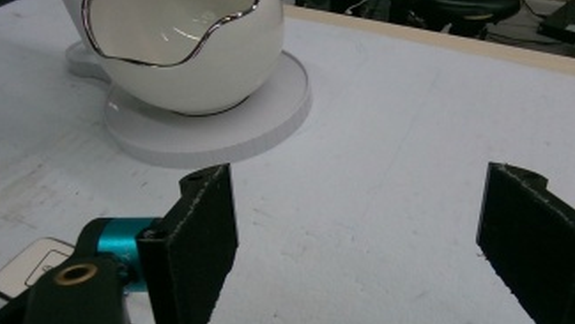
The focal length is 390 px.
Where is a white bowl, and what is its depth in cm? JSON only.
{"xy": [209, 46], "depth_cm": 23.2}
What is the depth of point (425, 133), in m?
0.29
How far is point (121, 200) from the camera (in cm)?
25.4
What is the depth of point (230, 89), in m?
0.27
